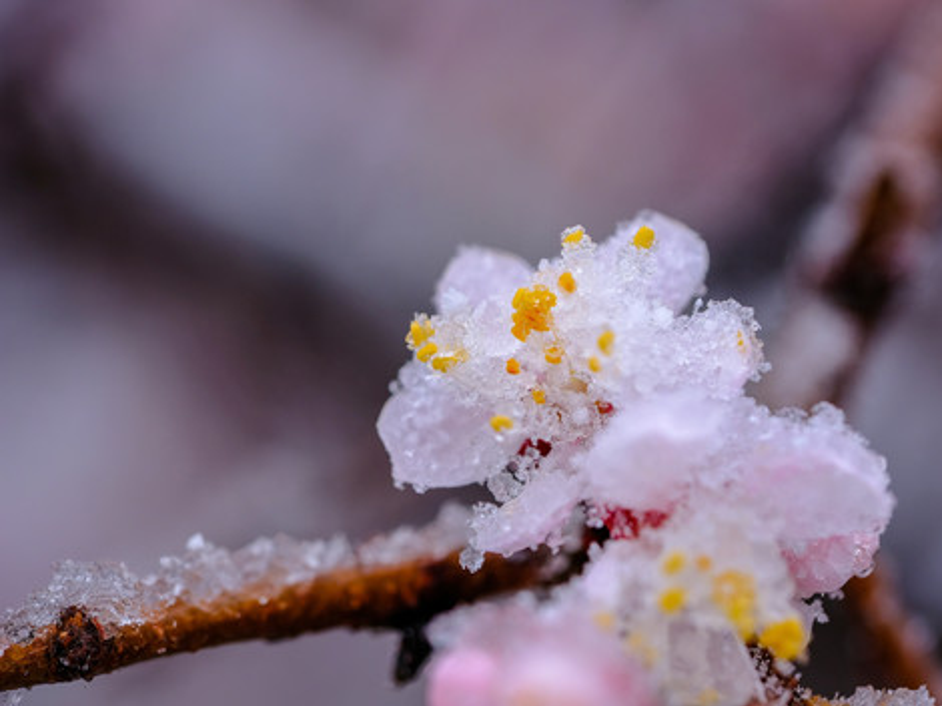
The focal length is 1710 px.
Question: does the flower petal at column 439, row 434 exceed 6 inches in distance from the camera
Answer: No.

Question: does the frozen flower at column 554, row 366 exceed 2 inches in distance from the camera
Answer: Yes.

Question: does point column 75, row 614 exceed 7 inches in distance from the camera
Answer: No.

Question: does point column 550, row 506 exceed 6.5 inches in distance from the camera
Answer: No.

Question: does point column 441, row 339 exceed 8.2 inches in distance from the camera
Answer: No.

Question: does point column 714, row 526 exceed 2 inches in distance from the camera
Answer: Yes.

